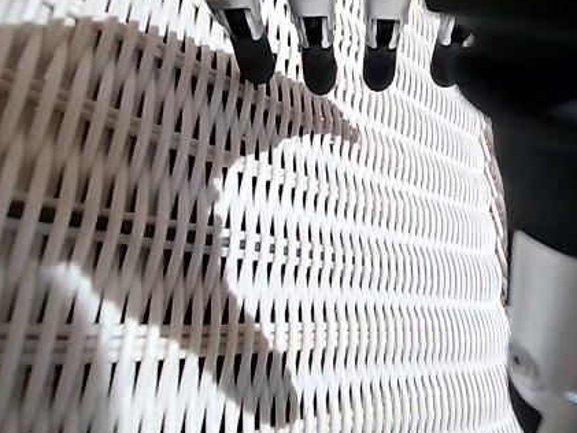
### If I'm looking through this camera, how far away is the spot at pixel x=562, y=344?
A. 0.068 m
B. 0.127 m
A.

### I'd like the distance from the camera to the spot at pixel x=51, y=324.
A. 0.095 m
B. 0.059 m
A.

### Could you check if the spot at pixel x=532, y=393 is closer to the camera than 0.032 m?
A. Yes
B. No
B.

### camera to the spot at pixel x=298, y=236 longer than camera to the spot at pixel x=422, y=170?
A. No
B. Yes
A.

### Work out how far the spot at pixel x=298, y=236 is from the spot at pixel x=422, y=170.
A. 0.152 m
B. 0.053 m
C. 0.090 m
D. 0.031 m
C.

